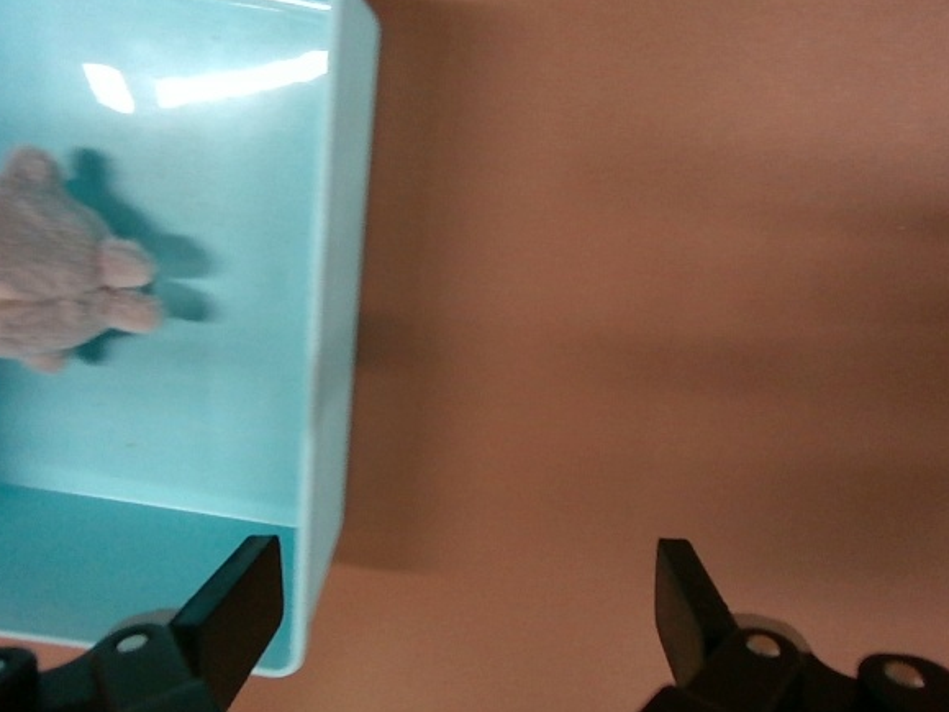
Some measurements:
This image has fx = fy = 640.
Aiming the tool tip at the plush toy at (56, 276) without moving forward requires 199 mm left and 77 mm up.
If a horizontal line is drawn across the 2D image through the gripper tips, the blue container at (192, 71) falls above it.
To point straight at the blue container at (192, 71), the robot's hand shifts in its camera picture up.
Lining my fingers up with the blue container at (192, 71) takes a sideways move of 147 mm left.
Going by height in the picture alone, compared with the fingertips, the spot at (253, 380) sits higher.
